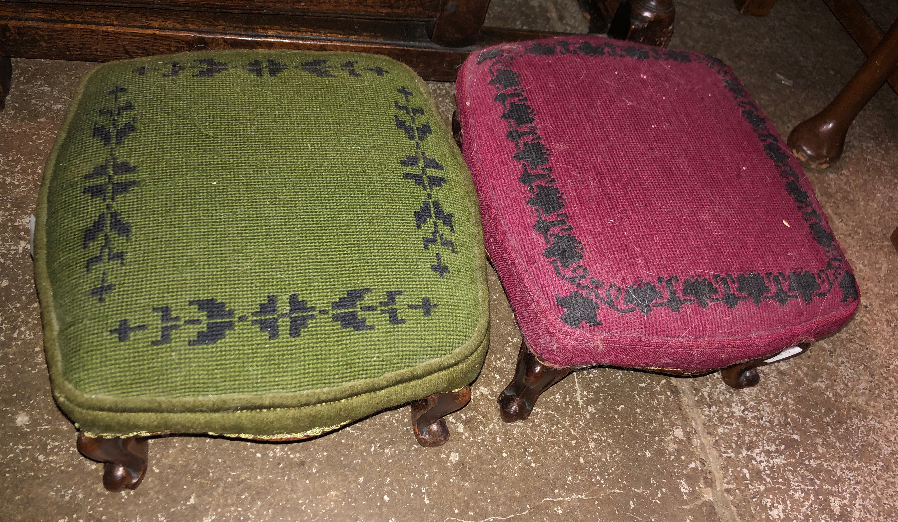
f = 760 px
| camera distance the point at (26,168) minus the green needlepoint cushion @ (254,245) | 0.225m |
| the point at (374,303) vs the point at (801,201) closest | the point at (374,303) |
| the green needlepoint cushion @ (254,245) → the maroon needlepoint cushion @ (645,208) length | 0.287m |
